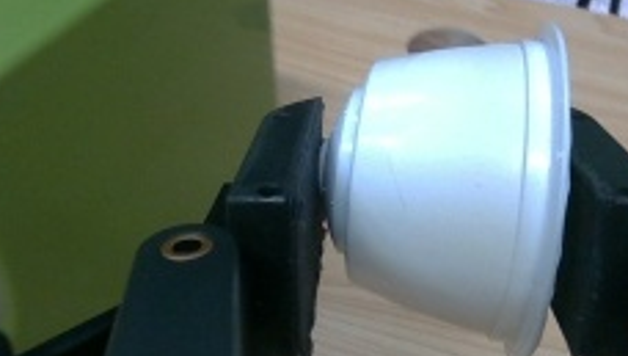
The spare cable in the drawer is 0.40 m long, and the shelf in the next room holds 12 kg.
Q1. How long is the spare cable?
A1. 0.40 m

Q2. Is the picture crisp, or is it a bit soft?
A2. It's a bit soft and grainy, with fine details blurred.

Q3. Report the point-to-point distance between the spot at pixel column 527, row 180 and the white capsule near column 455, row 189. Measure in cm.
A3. roughly 0.9 centimeters

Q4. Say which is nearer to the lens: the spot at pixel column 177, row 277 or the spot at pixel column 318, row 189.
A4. the spot at pixel column 177, row 277

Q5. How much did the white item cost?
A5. The photo can't show its price.

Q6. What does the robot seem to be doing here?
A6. It seems to be gripping a small white cup-shaped item between its two black jaws.

